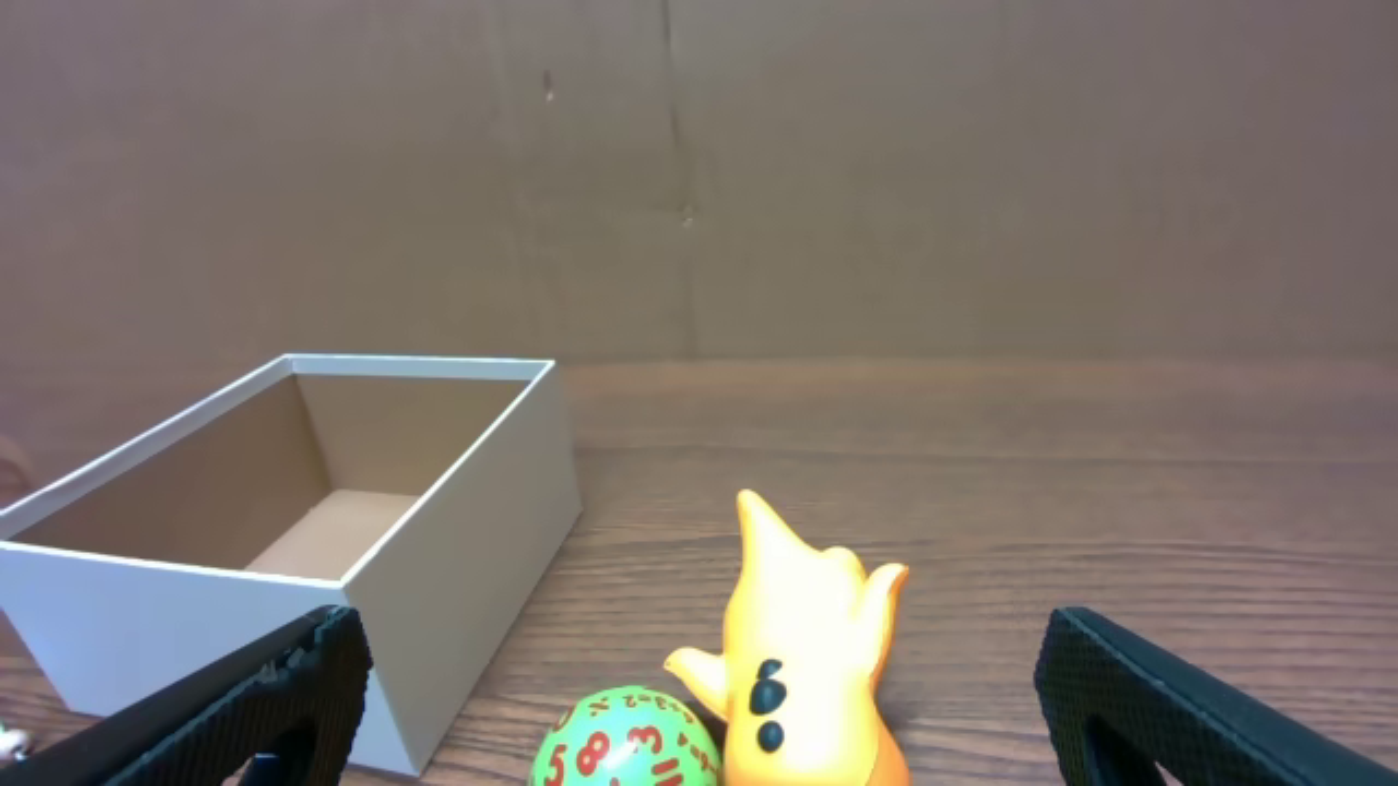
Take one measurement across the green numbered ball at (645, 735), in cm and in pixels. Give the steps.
True size ≈ 5.2 cm
Opposite edges: (547, 735), (706, 735)
Size in the image = 706 − 547 = 159 px
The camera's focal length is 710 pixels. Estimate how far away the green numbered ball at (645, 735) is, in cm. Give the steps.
Depth = focal length × true size / size in the image = 710 × 5.2 / 159 = 23.2 cm
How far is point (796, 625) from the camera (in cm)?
26.3
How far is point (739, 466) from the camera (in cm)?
48.1
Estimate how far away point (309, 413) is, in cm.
45.8
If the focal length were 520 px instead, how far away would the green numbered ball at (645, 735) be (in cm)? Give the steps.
Depth = focal length × true size / size in the image = 520 × 5.2 / 159 = 17.0 cm
